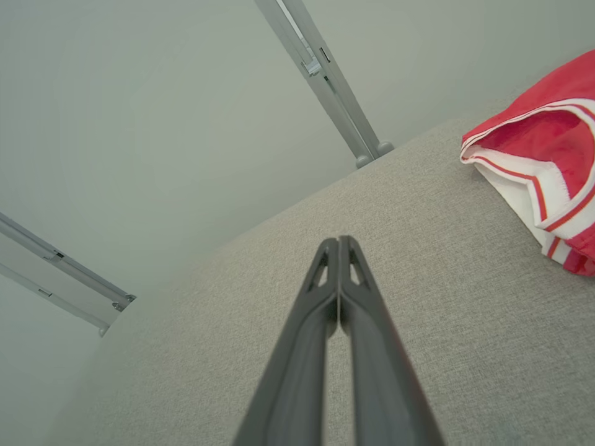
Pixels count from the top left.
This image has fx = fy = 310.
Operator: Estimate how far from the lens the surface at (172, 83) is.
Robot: Roughly 582 millimeters from the viewpoint.
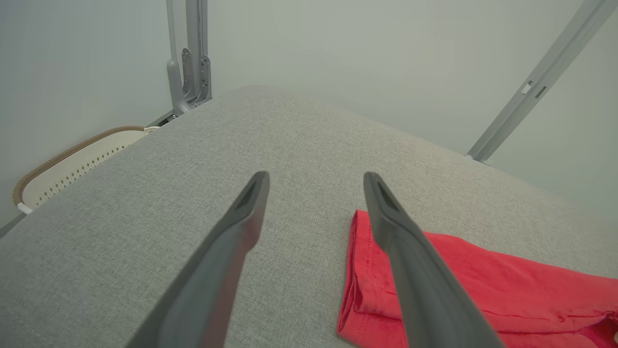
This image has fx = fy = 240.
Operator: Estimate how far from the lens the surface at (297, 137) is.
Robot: Roughly 348 millimeters from the viewpoint.
